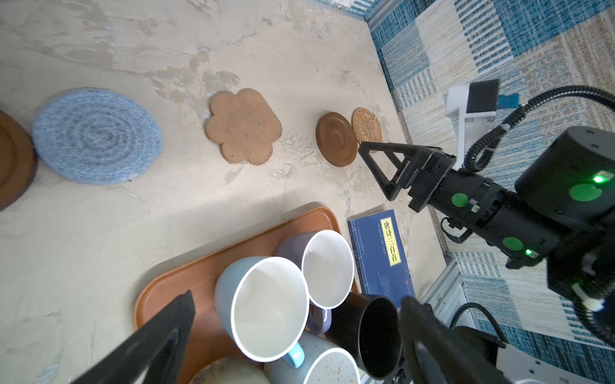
Query: Guess how far the point at [407, 263] is from the lens. Report lengths in mm.
Result: 466 mm.
Query: Estimate depth: the point at [286, 169]. Report lengths in mm.
Result: 371 mm.
Query: Pick the farther one: the point at [525, 178] or the point at [243, 189].
Result: The point at [243, 189].
